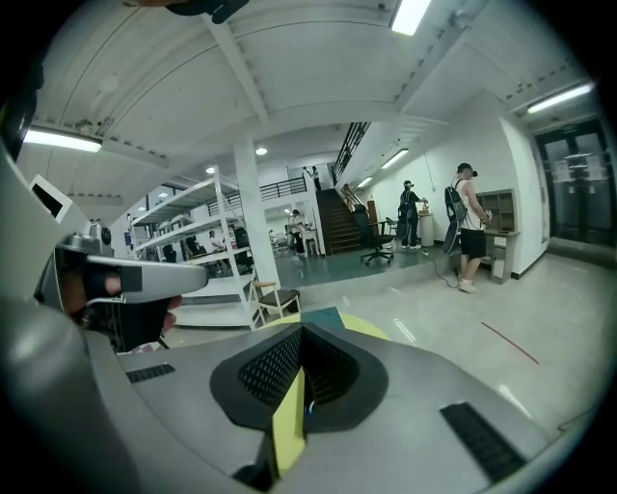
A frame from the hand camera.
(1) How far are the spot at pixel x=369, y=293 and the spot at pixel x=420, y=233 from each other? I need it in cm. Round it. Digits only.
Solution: 207
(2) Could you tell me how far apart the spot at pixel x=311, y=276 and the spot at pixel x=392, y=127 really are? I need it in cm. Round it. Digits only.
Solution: 297
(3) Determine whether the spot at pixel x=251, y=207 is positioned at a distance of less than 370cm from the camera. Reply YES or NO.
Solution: YES
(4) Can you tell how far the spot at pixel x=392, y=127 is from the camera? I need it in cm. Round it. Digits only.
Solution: 184
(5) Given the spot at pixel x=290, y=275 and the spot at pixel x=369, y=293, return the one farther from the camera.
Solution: spot at pixel x=290, y=275
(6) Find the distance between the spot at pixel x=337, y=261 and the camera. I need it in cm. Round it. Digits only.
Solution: 292
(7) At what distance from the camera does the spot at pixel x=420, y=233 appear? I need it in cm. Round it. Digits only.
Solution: 274
